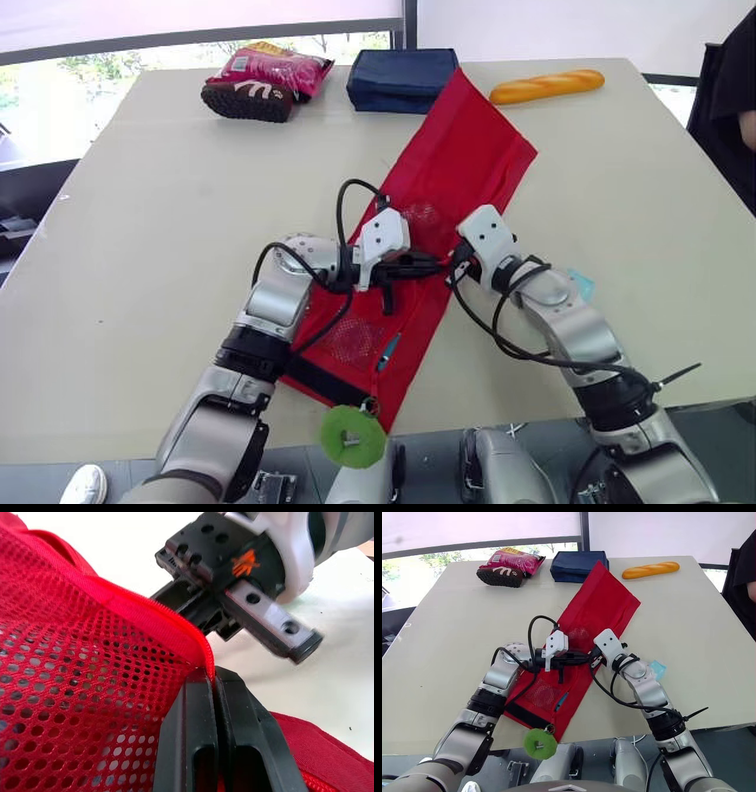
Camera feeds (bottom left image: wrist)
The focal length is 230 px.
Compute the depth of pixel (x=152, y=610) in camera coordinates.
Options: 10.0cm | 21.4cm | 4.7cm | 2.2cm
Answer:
10.0cm
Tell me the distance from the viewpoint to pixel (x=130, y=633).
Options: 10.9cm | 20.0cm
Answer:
10.9cm
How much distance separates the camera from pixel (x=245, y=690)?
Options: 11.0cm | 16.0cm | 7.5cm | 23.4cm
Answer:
7.5cm
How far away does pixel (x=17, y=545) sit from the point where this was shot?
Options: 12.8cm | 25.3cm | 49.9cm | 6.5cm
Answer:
12.8cm
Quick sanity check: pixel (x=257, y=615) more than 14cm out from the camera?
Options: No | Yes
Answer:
No
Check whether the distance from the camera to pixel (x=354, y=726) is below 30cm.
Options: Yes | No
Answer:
Yes
